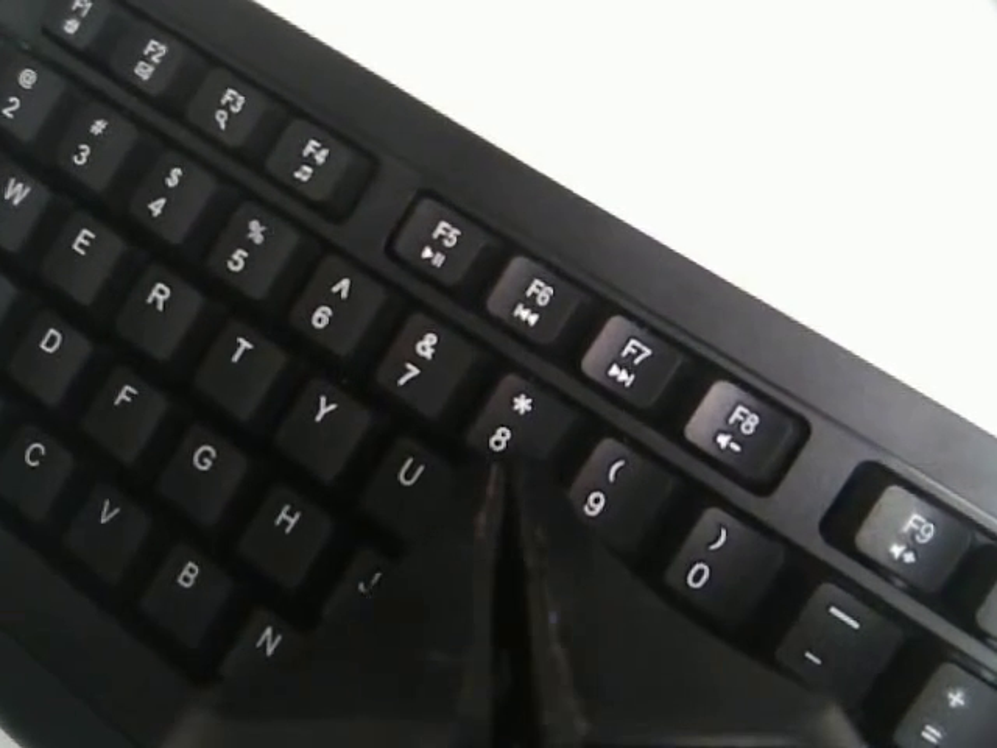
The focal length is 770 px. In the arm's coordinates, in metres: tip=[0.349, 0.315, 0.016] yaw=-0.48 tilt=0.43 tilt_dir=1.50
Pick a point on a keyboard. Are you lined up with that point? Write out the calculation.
Keyboard: pixel (288, 296)
Spot straight below the gripper: (512, 550)
Offset right in the image ≈ -0.041 m
Offset up in the image ≈ 0.043 m
Image right, in the arm's axes = (cos(yaw), sin(yaw)) = (cos(-0.48), sin(-0.48)) = (0.887, -0.462)
Image up, in the arm's axes = (-sin(yaw), cos(yaw)) = (0.462, 0.887)
Move = offset right * image right + offset up * image up = -0.041 * (0.887, -0.462) + 0.043 * (0.462, 0.887) = (-0.017, 0.057) m
Goal = tip + move = (0.349, 0.315) + (-0.017, 0.057) = (0.332, 0.372) m
Length of the move = sqrt((-0.017)^2 + 0.057^2) = 0.059 m
Lined up (within 0.02 m)? 0.059 >= 0.02, so no
